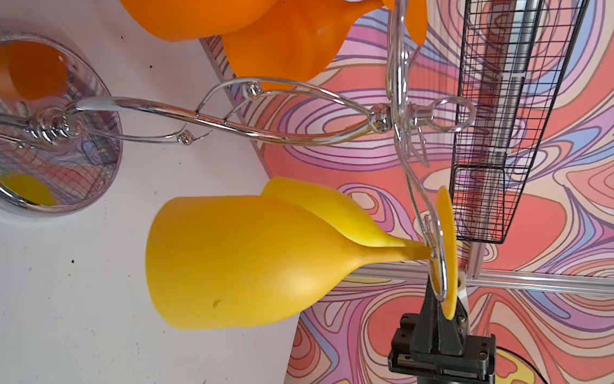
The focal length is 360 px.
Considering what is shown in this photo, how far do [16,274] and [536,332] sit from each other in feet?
3.153

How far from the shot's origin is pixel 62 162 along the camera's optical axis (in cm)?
36.9

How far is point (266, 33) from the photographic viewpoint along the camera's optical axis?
32.5cm

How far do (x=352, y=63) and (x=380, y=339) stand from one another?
63.8 centimetres

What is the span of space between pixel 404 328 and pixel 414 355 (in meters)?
0.051

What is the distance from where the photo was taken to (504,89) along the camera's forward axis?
0.512 meters

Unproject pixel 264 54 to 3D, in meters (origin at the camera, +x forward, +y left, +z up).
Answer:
(0.337, 0.034, 0.109)

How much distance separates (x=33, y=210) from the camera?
1.147 feet

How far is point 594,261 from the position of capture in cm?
77.6

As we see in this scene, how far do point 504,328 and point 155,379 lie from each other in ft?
2.552

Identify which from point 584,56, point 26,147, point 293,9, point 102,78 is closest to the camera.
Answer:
point 293,9

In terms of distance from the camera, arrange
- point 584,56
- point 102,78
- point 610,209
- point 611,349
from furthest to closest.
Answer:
point 611,349 → point 610,209 → point 584,56 → point 102,78

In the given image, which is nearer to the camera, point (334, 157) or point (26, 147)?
point (26, 147)

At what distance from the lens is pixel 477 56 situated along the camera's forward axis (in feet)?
1.744

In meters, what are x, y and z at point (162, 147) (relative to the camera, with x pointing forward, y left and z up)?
(0.508, 0.182, 0.050)

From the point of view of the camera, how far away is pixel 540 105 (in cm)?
55.6

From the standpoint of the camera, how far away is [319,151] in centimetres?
75.2

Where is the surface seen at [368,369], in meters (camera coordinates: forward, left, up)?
(0.858, -0.159, -0.420)

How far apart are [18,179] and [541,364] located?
0.961 metres

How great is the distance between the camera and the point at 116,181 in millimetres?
441

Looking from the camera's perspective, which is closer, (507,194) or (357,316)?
(507,194)

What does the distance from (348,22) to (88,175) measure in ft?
0.939

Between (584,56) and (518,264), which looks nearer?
(584,56)
